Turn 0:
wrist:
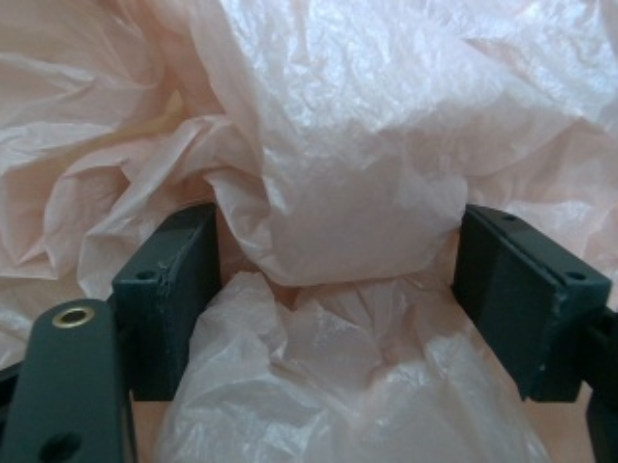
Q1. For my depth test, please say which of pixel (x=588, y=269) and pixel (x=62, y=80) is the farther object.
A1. pixel (x=62, y=80)

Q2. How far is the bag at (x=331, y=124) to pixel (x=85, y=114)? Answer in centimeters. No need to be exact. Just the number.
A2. 7

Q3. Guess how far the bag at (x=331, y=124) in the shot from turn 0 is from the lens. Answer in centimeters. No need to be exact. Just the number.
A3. 8

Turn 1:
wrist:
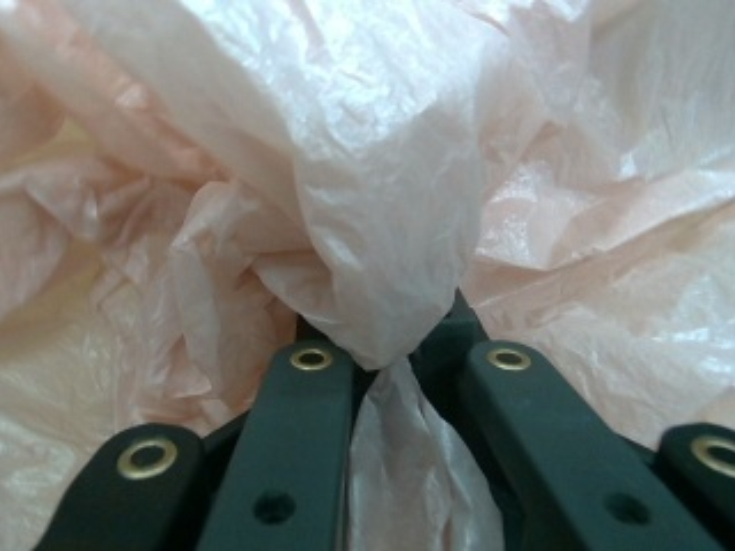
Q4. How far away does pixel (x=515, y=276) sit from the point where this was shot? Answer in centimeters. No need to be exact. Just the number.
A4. 17

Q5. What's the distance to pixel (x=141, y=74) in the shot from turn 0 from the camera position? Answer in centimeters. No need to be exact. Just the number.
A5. 11

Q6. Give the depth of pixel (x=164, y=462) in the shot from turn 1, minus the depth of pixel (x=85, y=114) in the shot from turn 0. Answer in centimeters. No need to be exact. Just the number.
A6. -5

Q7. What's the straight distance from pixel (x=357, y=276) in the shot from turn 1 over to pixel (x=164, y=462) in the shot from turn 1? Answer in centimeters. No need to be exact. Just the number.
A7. 4

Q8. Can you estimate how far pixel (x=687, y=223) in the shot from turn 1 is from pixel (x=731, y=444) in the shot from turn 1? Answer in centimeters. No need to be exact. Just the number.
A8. 15

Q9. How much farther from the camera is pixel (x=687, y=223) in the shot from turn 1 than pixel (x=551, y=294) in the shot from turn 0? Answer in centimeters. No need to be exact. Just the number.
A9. 12

